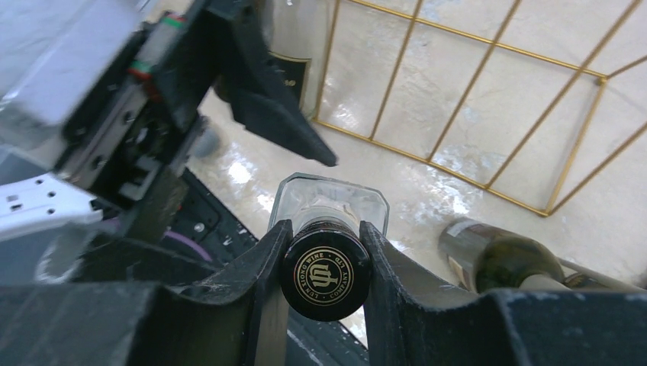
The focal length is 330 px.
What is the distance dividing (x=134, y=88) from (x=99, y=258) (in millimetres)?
65

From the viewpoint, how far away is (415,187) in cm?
47.6

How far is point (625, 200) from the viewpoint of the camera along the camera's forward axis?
0.436 meters

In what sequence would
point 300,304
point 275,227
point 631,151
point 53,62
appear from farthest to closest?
point 631,151 > point 275,227 > point 300,304 > point 53,62

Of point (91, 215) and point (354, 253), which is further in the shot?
point (91, 215)

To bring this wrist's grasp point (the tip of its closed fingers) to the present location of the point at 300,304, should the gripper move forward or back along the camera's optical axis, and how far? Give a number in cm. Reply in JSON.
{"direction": "back", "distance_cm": 4.5}

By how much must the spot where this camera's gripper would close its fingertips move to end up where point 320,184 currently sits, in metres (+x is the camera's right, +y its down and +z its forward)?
(-0.003, -0.028, 0.041)

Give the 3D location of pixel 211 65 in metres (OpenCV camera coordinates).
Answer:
(-0.059, -0.061, 0.165)

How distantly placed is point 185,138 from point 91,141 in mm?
75

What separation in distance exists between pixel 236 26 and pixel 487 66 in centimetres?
42.4

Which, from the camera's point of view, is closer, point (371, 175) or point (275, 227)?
point (275, 227)

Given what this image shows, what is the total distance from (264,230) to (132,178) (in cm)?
35.7

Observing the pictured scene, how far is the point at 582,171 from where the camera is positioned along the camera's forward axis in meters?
0.444

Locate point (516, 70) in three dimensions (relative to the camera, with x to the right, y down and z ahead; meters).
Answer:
(0.260, -0.163, 0.456)

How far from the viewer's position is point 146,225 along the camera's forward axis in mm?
164

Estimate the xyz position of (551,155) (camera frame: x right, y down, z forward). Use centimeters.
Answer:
(30.4, -4.4, 45.0)

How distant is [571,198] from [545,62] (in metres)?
0.189

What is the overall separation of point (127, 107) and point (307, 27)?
0.279 meters

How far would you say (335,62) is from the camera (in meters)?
0.492

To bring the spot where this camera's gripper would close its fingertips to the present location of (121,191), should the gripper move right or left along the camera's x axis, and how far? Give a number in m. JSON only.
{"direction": "left", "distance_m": 0.094}

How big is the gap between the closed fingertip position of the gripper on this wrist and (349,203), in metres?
0.044

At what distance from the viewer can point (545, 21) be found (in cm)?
45.1

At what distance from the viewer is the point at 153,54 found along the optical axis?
127mm

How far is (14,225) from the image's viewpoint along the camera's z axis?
32.4cm

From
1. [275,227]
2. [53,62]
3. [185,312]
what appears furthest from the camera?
[275,227]

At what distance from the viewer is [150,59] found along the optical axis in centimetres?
12.6
